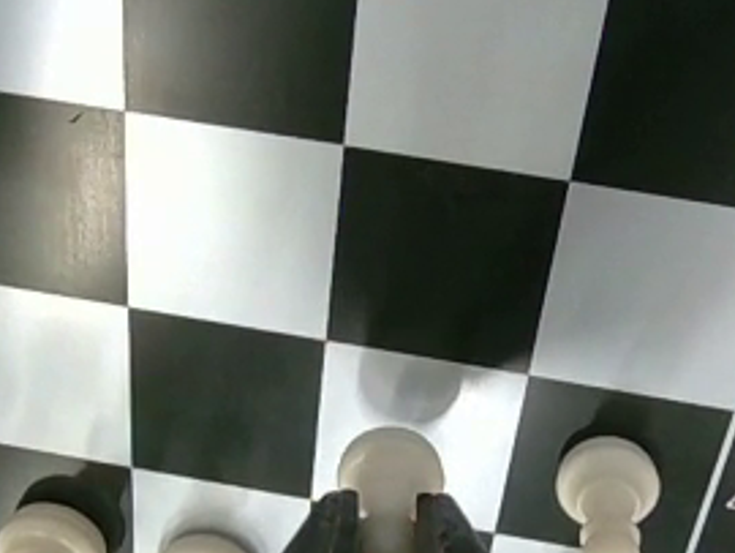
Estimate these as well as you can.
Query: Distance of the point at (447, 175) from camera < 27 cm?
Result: yes
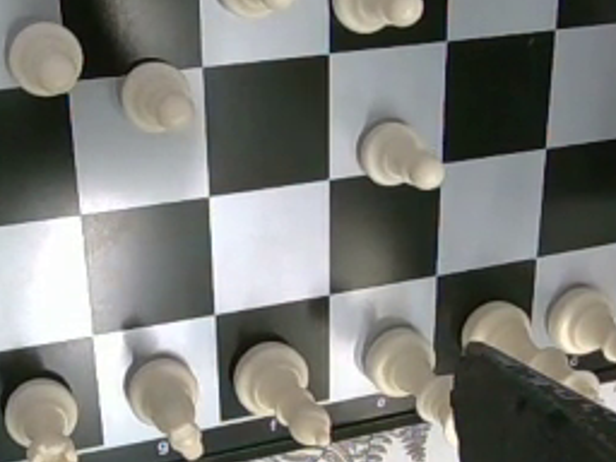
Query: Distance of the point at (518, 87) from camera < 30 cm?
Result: yes
